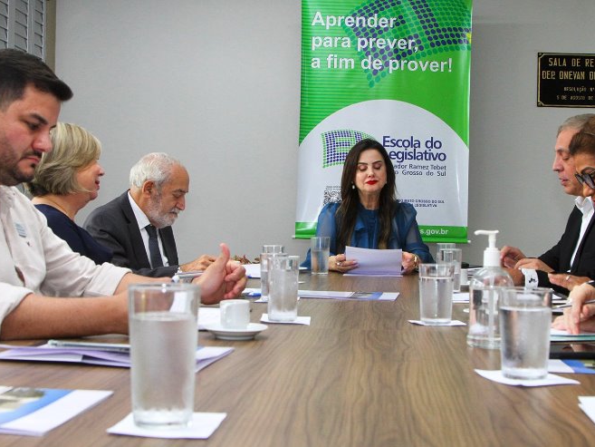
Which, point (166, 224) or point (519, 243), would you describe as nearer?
point (166, 224)

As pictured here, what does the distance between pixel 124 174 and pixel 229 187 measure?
0.81 metres

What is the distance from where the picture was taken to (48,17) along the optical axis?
556cm

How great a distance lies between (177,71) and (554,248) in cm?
313

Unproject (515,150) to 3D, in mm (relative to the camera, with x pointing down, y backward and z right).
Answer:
(-554, -5622, 1649)

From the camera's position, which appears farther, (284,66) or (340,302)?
(284,66)

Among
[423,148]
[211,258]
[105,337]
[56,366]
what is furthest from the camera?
[423,148]

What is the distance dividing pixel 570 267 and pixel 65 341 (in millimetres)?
2997

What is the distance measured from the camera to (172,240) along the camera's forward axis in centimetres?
404

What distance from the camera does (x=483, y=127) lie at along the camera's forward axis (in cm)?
562

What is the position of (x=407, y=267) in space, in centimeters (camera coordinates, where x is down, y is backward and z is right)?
(21, -357, 53)

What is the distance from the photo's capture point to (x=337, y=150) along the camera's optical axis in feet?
17.1

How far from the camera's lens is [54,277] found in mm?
2154

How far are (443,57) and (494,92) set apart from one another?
686 millimetres

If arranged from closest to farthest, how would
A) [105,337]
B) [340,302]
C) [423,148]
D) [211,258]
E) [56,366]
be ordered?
[56,366] → [105,337] → [340,302] → [211,258] → [423,148]

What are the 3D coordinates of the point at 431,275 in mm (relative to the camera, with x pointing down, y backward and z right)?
(123, -1779, 320)

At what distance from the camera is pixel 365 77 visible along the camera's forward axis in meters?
5.19

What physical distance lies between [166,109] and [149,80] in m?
0.25

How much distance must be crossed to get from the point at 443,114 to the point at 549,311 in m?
4.21

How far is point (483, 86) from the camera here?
563cm

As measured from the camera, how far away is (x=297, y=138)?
568 centimetres

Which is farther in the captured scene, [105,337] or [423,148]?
[423,148]

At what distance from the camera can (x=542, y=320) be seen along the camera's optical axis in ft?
3.68
